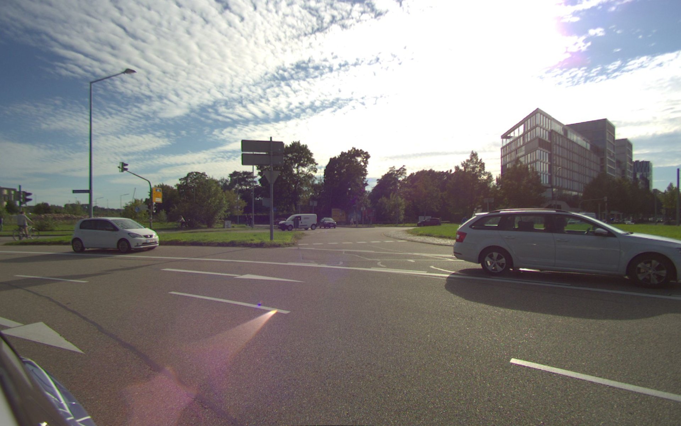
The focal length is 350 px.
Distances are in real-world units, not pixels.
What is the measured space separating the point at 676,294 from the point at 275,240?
15.1 meters

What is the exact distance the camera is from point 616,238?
687cm

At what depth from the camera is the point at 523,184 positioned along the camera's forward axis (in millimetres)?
63900

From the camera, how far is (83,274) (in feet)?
32.2

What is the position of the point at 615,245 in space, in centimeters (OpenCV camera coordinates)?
(537, 62, 678)

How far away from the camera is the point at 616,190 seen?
75719mm

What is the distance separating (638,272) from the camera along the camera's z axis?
663 cm

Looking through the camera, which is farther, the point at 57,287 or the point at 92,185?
the point at 92,185

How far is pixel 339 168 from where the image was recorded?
73934 mm

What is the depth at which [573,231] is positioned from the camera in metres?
7.20

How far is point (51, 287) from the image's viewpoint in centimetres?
789

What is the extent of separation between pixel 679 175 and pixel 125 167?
71.8m

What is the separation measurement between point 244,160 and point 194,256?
5.24m

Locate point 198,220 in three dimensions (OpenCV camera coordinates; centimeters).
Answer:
(-1763, 114, 4546)

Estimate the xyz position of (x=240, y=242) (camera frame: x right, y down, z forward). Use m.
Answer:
(-4.53, 1.42, 16.86)

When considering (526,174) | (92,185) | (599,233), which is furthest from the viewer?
(526,174)

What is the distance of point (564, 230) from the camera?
705 cm

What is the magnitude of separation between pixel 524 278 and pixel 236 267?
7.42 m

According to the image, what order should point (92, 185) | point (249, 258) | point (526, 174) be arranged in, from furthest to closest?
point (526, 174) > point (92, 185) > point (249, 258)

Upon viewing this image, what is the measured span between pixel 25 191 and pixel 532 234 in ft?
95.9

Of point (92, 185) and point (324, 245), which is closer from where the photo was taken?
point (324, 245)

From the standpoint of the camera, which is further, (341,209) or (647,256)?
(341,209)

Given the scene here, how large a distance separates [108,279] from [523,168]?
70.3 meters
